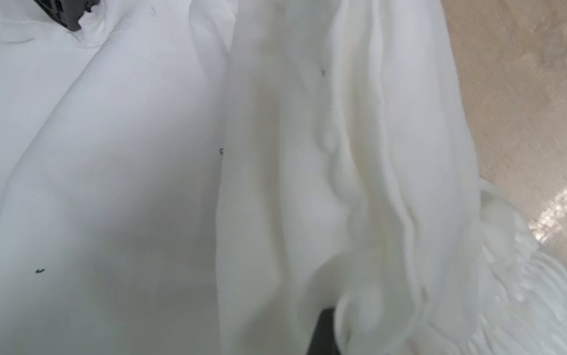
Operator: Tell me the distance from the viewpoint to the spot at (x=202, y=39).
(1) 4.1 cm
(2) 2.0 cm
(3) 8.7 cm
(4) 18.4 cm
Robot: 4
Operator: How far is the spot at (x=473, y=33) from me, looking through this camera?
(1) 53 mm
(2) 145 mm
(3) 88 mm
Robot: 2
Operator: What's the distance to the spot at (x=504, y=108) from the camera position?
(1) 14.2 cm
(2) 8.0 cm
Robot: 1
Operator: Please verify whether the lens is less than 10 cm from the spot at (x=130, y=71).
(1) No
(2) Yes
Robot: 1
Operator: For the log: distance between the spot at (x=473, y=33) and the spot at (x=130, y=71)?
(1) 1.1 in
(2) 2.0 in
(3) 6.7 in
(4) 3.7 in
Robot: 3
